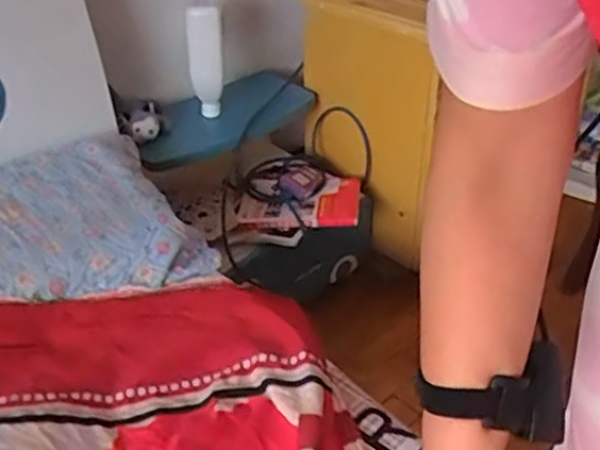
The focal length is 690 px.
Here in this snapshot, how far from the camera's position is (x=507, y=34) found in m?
0.356

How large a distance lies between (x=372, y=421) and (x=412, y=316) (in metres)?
0.701

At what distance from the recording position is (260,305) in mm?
1009

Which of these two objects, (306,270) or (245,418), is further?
(306,270)

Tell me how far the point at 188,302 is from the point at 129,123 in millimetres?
544

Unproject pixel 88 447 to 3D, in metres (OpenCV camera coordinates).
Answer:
(-0.249, 0.263, 0.804)

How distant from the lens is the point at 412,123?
1.509 metres

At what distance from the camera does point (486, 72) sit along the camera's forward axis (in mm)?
369

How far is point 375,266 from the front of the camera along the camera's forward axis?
1.675 metres

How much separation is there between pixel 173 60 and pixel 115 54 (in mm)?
226

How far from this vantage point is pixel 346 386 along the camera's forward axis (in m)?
0.935

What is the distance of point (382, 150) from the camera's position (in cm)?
152.6

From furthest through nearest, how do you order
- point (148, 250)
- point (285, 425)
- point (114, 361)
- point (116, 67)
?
point (116, 67)
point (148, 250)
point (114, 361)
point (285, 425)

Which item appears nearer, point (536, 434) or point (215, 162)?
point (536, 434)

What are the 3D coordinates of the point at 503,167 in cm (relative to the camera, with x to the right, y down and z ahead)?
(12.2, -3.4, 41.8)

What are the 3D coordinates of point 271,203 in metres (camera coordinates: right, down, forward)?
(-0.062, -0.046, 1.507)

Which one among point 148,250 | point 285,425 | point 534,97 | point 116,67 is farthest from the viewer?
point 116,67

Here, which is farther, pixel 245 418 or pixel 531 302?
pixel 245 418

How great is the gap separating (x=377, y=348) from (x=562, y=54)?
1.230 meters

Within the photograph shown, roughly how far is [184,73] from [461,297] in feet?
4.358

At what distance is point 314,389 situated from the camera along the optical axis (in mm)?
858

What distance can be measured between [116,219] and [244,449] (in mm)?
464

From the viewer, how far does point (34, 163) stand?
1207 millimetres
